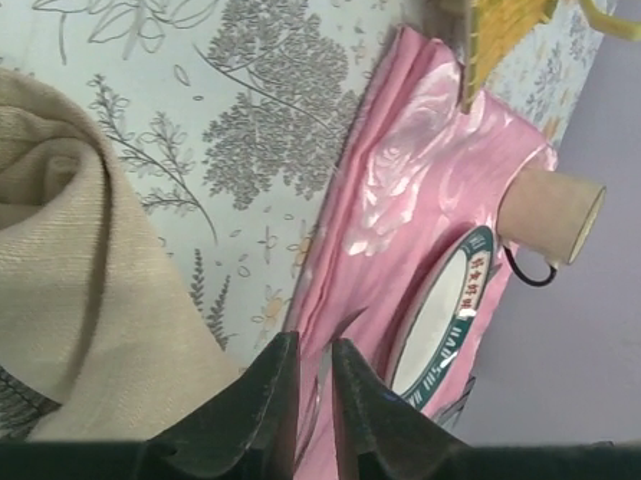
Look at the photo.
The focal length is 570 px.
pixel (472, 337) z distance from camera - 69.5 cm
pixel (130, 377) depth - 15.8 cm
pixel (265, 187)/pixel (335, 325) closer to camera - Pixel (265, 187)
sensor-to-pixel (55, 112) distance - 14.6 cm
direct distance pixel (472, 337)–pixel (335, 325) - 40.9 cm
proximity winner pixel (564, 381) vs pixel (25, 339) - Pixel (25, 339)
